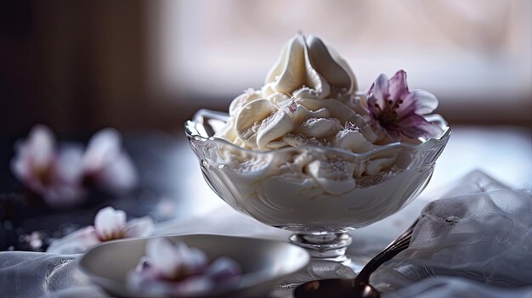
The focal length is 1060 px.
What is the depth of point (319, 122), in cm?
47.6
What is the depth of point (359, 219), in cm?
47.7
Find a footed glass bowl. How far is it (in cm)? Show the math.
Position in the image: (315, 183)
Endpoints: (203, 173), (420, 191)
Size in pixels = sqrt((420 - 203)^2 + (191 - 173)^2) = 218 px
Actual size ≈ 9.6 cm
Distance from the camera = focal length * actual size / size in pixels = 1060 * 9.6 / 218 = 46.7 cm
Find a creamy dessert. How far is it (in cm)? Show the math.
Position in the image: (324, 143)
Endpoints: (199, 156), (446, 133)
Size in pixels = sqrt((446 - 199)^2 + (156 - 133)^2) = 248 px
Actual size ≈ 11.1 cm
Distance from the camera = focal length * actual size / size in pixels = 1060 * 11.1 / 248 = 47.4 cm
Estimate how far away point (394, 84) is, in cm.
49.7
